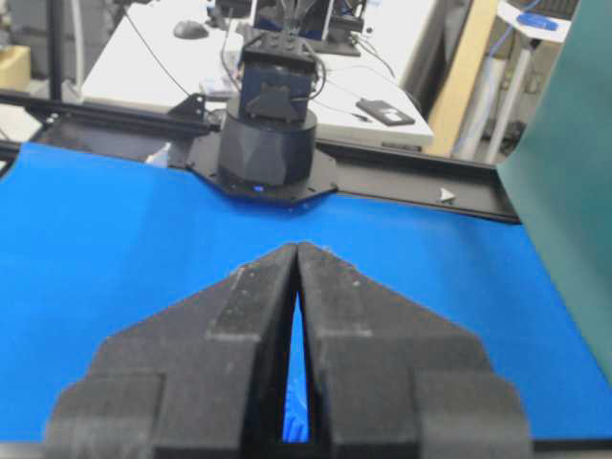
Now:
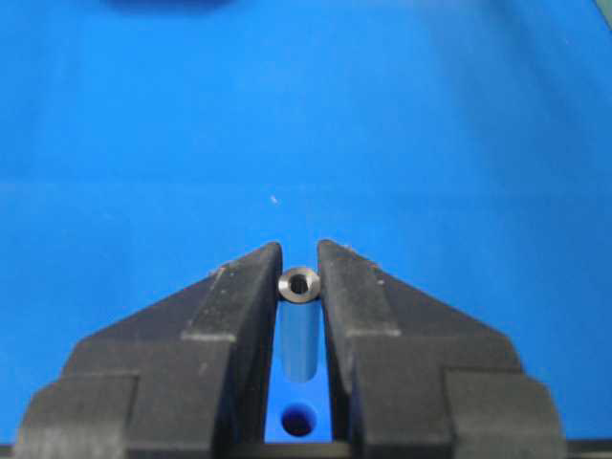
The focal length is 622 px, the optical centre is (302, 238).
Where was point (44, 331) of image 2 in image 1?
hidden
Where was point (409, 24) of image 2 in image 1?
[423, 240]
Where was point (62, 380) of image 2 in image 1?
on the gripper
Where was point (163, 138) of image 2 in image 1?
hidden
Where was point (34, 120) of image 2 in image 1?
[202, 257]
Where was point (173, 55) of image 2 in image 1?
[280, 237]
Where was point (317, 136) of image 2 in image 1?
hidden
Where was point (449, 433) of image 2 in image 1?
on the gripper
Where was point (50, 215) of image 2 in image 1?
hidden
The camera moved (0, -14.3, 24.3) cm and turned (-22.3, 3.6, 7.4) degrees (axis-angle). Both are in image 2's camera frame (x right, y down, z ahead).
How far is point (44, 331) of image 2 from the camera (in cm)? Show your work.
Match in image 1: hidden, so can't triangulate
Depth ~ 28.7 cm
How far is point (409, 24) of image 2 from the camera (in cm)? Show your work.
Match in image 1: (423, 240)
Lens distortion: small
Without the rotation = (423, 240) rotated by (22.3, -3.6, -7.4) degrees = (374, -28)
Parallax in y = -28 - 24 = -52 px
Pixels from centre = -28 - 238 = -266 px
Depth = (focal length * move down - pixels from centre * move ahead) / parallax = (622 * (-14.3) - (-266) * 24.3) / (-52) = (-8894.6 - (-6463.8)) / (-52) = -2430.8 / (-52) = 46.7 cm
